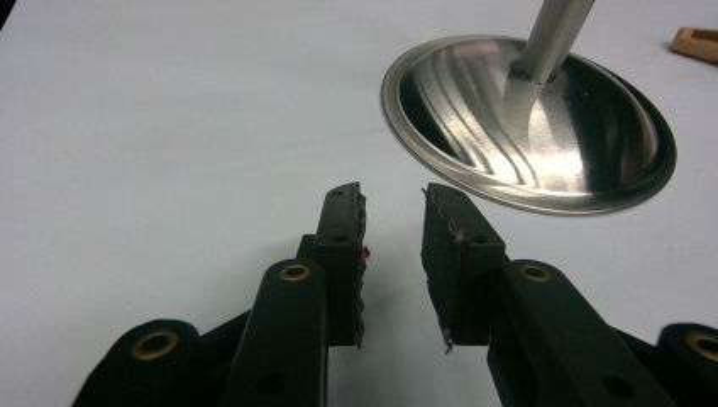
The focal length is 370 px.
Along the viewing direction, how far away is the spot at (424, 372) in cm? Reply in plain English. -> Approximately 10.9 centimeters.
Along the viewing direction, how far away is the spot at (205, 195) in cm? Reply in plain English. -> Approximately 14.9 centimeters.
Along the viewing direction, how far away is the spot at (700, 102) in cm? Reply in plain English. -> Approximately 20.8 centimeters.
